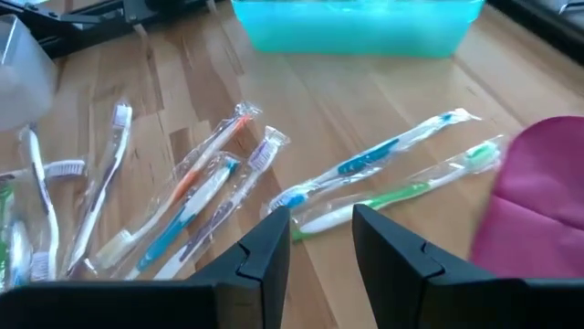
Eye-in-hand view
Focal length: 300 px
(1) Before grasping the magenta cloth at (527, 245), does the gripper need to go left?
Solution: no
(2) Which direction along the image's vertical axis must the gripper shift to point at the magenta cloth?
Solution: down
